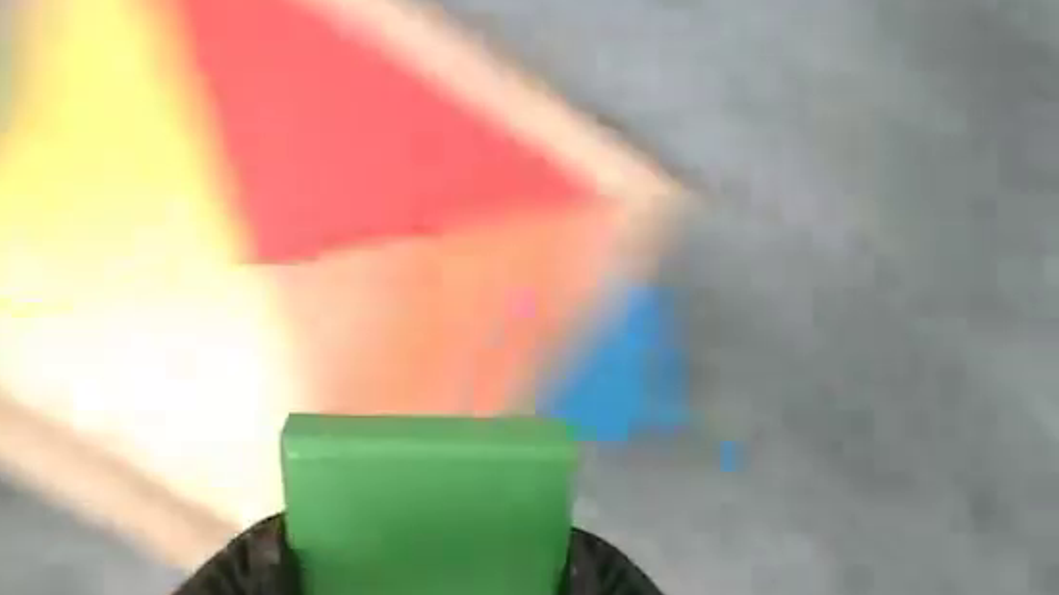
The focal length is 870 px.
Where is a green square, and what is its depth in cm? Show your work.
Position in the image: (428, 524)
Edges: (289, 536), (567, 541)
Apparent span = sqrt((567 - 289)^2 + (541 - 536)^2) = 278 px
Actual span: about 3.6 cm
Depth = focal length * actual span / apparent span = 870 * 3.6 / 278 = 11.3 cm
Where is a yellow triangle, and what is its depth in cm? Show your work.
Position in the image: (89, 193)
Edges: (18, 7), (69, 307)
Apparent span = sqrt((69 - 18)^2 + (307 - 7)^2) = 304 px
Actual span: about 5.4 cm
Depth = focal length * actual span / apparent span = 870 * 5.4 / 304 = 15.5 cm
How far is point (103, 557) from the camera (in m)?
0.19
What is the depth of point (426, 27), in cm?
15.6
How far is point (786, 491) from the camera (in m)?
0.19
